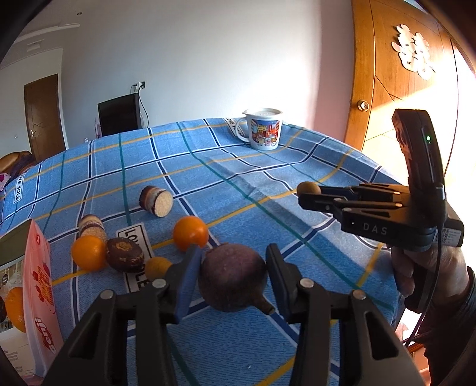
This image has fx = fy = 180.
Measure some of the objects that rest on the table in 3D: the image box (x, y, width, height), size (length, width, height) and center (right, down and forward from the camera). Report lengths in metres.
1. dark brown oval fruit: [198, 244, 77, 70], [0.046, 0.039, 0.047], [-0.001, 0.064, 0.111] m
2. dark brown oval fruit: [106, 238, 38, 35], [0.036, 0.030, 0.027], [-0.098, 0.058, 0.133] m

